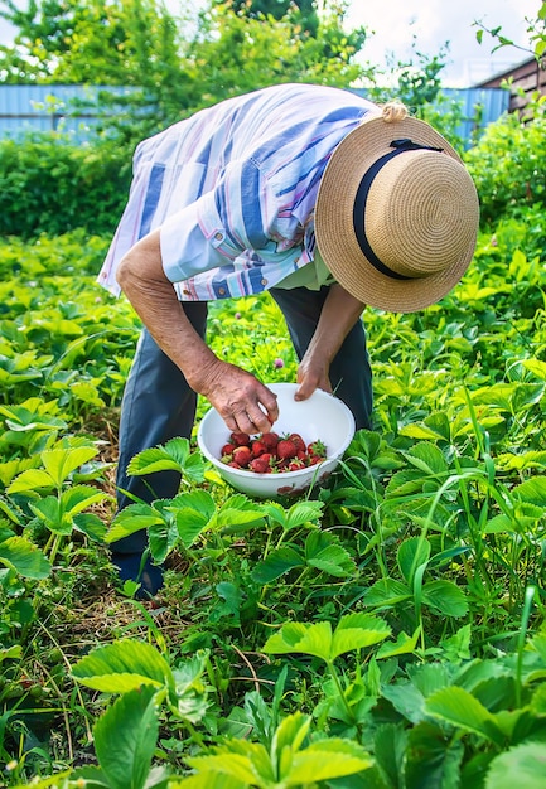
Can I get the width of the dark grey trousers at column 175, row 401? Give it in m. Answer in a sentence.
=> In reality, the dark grey trousers at column 175, row 401 are 0.36 m wide.
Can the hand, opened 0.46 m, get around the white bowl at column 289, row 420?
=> Yep
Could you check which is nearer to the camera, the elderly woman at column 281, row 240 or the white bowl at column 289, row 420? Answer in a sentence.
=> In the depth comparison of the elderly woman at column 281, row 240 and the white bowl at column 289, row 420, the closer one is the elderly woman.
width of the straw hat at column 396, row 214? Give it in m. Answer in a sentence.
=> The span of the straw hat at column 396, row 214 from edge to edge is 0.32 m.
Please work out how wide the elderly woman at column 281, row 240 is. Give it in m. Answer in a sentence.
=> Width-wise, the elderly woman at column 281, row 240 comes in at 0.54 m.
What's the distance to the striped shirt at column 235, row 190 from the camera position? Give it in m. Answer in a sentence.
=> Along the camera's viewing axis, the striped shirt at column 235, row 190 is 1.95 m out.
